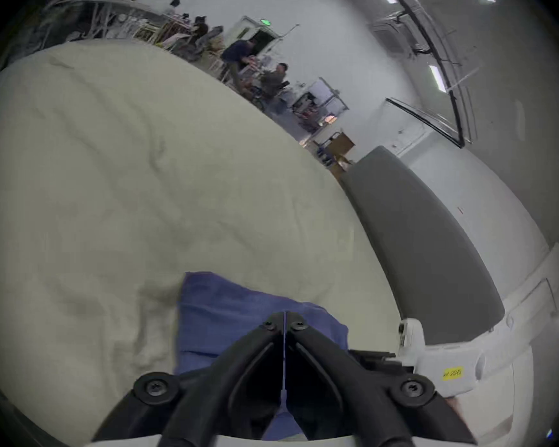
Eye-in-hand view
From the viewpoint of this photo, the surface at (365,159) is 4.4 ft away.
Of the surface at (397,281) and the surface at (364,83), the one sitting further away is the surface at (364,83).
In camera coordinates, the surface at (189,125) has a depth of 1.2 ft.
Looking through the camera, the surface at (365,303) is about 1.6 ft away.
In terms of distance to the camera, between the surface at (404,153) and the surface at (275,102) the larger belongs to the surface at (404,153).
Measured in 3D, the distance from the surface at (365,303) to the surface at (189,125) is 2.3 ft.
